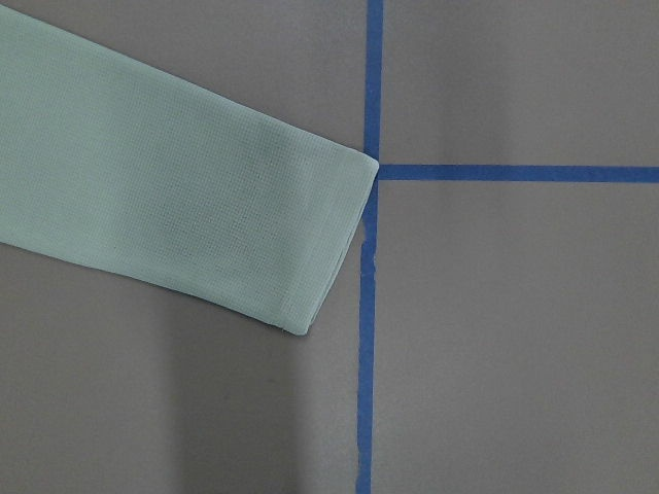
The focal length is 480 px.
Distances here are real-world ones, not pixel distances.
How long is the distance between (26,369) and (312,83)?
0.273 m

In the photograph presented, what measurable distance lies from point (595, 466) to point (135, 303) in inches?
12.87

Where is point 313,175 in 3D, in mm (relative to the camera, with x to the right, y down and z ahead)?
(-11, -45, 305)

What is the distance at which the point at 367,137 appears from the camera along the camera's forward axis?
30.4cm

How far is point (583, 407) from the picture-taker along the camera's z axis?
0.314m

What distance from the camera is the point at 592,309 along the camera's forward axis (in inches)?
12.12

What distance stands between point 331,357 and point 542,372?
0.139m

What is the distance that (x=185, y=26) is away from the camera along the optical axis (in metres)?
0.302

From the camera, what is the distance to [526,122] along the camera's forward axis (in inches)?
11.75

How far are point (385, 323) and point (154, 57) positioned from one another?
228mm

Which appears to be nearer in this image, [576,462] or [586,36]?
[586,36]

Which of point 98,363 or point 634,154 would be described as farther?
point 98,363

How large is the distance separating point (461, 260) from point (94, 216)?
24.3cm

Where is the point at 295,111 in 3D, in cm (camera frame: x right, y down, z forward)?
(-2.3, -8.6, 30.4)

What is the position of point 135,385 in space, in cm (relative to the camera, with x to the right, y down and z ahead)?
(-13.3, 9.5, 32.4)

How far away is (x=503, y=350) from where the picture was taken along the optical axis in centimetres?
31.2

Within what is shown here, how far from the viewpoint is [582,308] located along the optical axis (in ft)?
1.011

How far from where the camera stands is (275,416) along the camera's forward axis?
12.69 inches

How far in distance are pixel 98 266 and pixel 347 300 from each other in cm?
16.7

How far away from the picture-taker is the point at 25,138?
31.2 cm
